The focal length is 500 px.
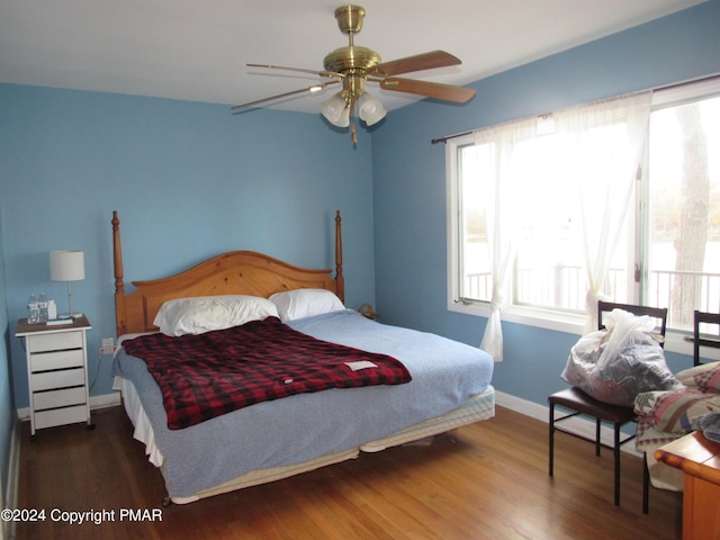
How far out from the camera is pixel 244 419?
2318 mm

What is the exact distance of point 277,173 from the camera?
469 cm

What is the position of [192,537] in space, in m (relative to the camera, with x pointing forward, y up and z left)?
(2.26, -1.21, 0.76)

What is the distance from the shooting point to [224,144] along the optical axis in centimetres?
441

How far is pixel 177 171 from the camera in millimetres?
4215

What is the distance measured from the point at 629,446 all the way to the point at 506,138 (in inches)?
86.0

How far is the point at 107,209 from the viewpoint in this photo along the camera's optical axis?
3967mm

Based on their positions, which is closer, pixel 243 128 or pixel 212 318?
pixel 212 318

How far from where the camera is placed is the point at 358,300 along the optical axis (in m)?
5.20

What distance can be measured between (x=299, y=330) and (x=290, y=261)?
3.44ft

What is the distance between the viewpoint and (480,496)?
2.58 meters

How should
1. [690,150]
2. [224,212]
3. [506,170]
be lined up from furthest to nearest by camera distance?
[224,212], [506,170], [690,150]

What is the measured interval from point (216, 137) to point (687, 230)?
362 cm

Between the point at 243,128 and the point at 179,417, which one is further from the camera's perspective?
the point at 243,128

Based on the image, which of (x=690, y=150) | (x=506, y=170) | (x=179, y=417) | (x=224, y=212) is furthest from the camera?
(x=224, y=212)

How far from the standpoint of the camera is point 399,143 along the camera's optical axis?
475 cm

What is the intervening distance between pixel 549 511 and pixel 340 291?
2.93m

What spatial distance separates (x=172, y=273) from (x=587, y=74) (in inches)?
136

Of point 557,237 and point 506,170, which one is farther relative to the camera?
point 557,237

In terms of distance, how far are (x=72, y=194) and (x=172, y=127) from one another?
953 mm

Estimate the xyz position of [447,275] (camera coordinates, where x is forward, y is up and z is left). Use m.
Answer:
(4.34, -0.04, -0.76)

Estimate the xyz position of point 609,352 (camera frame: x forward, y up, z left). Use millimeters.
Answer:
(2572, -428, -1290)

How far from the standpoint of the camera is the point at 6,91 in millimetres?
3594
